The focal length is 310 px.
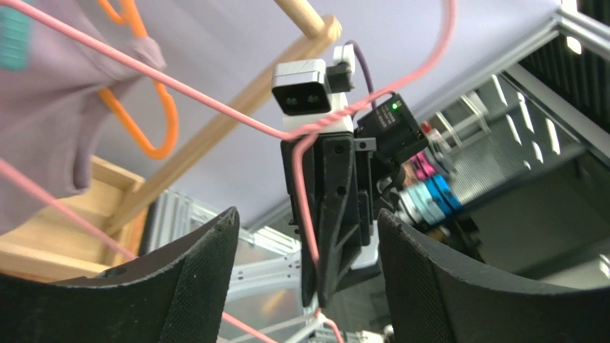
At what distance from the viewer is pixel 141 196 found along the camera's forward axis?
0.563 meters

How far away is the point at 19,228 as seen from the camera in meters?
0.501

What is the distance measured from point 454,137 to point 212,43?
431.2 cm

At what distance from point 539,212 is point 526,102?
4.704 ft

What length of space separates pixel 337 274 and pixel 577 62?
14.085 feet

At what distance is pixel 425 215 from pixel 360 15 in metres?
3.711

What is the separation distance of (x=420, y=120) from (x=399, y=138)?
0.479m

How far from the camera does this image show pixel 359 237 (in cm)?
26.2

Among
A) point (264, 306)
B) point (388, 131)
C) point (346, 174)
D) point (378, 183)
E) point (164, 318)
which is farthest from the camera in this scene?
point (264, 306)

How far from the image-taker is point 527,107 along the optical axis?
3937 millimetres

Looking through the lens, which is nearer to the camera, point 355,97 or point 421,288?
point 421,288

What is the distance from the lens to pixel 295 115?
0.257 m

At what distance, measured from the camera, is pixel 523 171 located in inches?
146.83

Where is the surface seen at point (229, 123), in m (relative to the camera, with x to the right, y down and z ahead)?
(-0.119, -0.076, 0.460)

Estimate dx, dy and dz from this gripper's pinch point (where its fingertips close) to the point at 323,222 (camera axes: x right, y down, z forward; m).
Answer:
(0.011, 0.016, 0.077)

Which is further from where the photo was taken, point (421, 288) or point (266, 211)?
point (266, 211)

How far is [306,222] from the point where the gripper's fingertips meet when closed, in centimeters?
8.0

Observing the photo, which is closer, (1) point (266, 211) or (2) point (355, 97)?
(2) point (355, 97)

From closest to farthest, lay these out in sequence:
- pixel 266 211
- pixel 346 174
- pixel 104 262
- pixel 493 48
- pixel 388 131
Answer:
pixel 346 174
pixel 388 131
pixel 104 262
pixel 493 48
pixel 266 211

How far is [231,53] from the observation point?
1.871 feet

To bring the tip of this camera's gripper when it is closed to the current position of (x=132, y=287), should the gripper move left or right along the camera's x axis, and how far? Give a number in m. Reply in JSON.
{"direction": "left", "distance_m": 0.034}

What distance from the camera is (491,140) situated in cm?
404.2

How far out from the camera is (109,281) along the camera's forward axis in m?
0.062

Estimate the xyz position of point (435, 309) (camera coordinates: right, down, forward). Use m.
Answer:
(0.033, 0.035, 0.080)

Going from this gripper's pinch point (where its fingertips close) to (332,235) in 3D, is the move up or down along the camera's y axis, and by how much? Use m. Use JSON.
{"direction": "down", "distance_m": 0.025}

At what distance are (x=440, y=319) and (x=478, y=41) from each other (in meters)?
0.722

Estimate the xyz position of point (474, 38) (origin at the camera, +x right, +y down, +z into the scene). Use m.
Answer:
(0.343, -0.282, 0.636)
